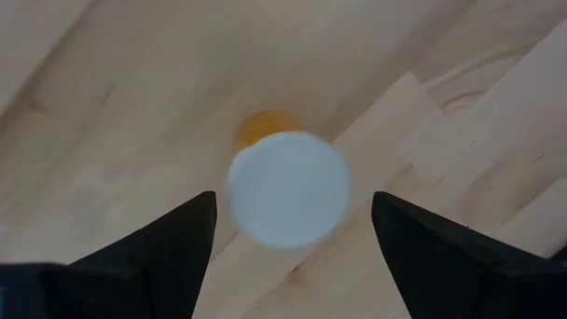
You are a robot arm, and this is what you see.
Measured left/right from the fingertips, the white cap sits 3 millimetres left.
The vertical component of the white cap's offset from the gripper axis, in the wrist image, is 5 millimetres up.
